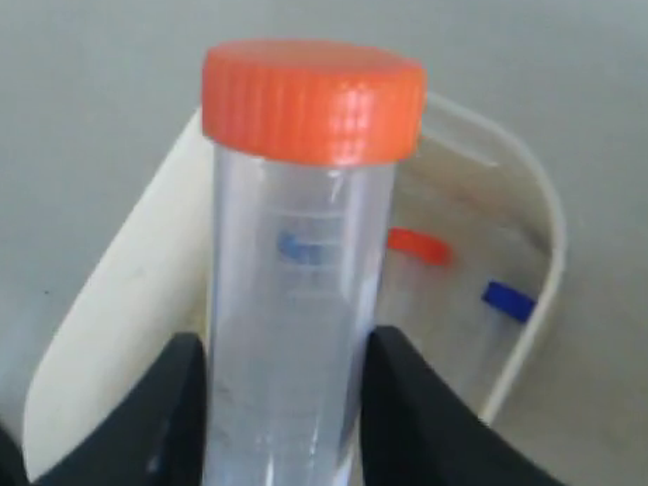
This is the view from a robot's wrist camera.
[request] Camera-to-orange-capped tube @ (294, 311) range? Use a full sentence.
[reply] The camera sees the orange-capped tube @ (294, 311) at a depth of 11.6cm.
[request] Depth-wise, how much farther is point (412, 252) than point (374, 83)? Use a full sentence.
[reply] Relative to point (374, 83), point (412, 252) is further back by 31.2cm.
[request] Estimate how far from the lens point (598, 20) is. Use a full sentence.
[reply] Relative to the camera, point (598, 20) sits at a depth of 41.3cm.
[request] Is point (560, 195) further away from the camera than point (59, 198)? (Y/N)
[reply] N
